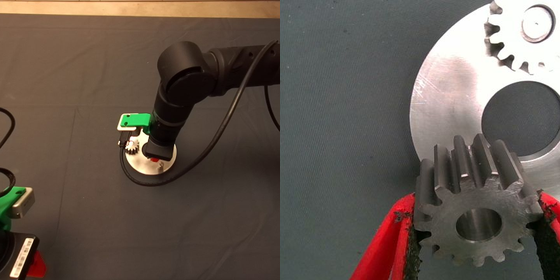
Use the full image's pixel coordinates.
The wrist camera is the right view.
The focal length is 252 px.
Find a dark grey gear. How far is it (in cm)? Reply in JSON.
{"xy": [477, 203], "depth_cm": 7.7}
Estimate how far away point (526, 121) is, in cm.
15.5
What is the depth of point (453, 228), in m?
0.080
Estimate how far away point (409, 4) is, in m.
0.134
